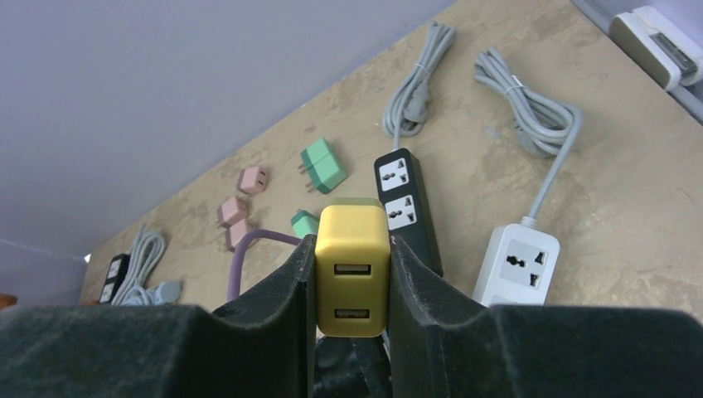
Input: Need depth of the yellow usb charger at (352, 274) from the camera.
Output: Around 12.3 centimeters.
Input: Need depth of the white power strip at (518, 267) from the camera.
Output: Around 30.2 centimeters.
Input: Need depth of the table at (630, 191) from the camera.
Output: Around 32.4 centimeters.
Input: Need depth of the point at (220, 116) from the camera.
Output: Around 64.8 centimeters.
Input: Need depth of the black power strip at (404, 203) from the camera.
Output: Around 40.4 centimeters.
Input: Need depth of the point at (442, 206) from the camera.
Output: Around 42.1 centimeters.
